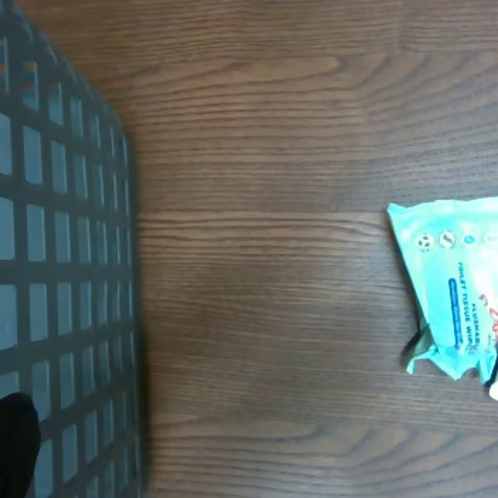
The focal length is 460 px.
Operator: hmm, the teal pouch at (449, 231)... left of my hand or right?
Robot: right
Operator: How far does the camera sit from the teal pouch? Report lengths in inches.
Robot: 12.4 inches
